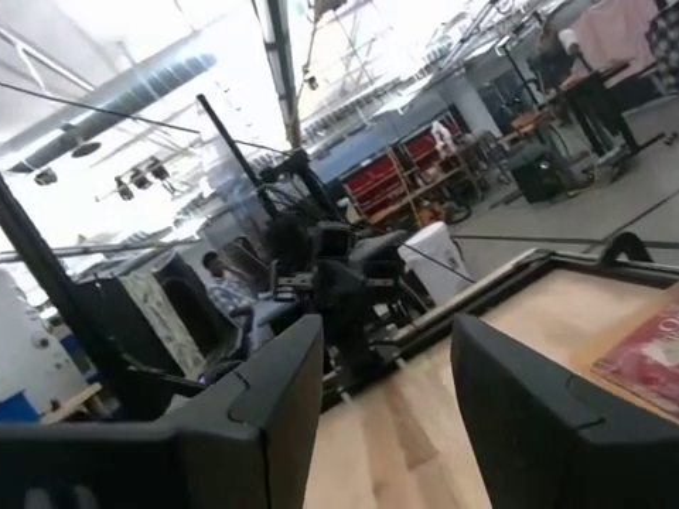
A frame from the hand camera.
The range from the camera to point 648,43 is 4.63 m.
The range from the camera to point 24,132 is 3.77 m.
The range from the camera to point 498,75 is 5.15 m.
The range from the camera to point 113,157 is 4.61 m.
